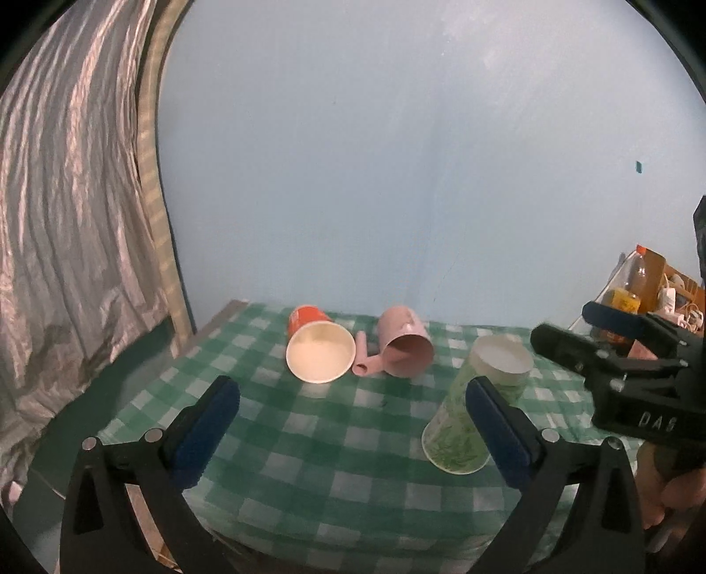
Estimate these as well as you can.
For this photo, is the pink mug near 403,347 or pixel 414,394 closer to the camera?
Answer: Pixel 414,394 is nearer the lens.
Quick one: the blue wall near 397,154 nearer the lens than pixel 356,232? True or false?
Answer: True
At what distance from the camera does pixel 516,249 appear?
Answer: Roughly 452 mm.
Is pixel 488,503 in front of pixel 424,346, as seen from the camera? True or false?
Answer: True
